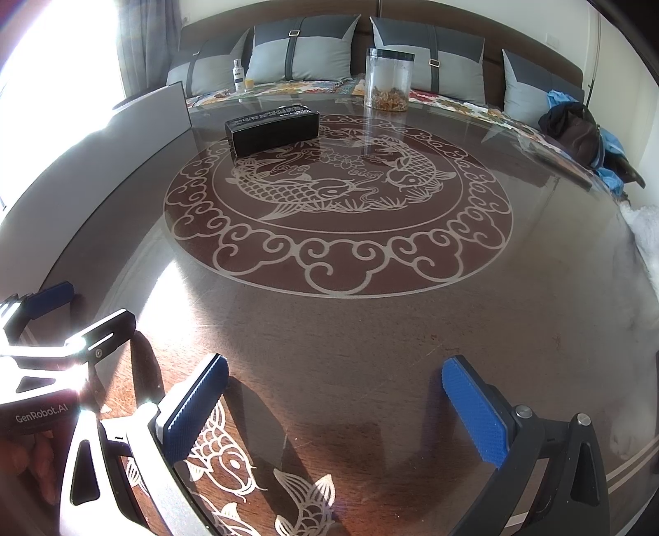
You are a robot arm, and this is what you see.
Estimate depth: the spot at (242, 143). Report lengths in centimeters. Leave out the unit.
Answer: 23.0
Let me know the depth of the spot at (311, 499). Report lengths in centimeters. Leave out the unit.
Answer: 7.7
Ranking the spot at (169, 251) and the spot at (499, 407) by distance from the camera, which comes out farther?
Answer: spot at (169, 251)
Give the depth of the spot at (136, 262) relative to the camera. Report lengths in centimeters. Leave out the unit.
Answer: 15.4
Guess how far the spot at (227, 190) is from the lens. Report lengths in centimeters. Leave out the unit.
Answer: 20.3
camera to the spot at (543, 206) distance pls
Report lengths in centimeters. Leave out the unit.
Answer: 20.8
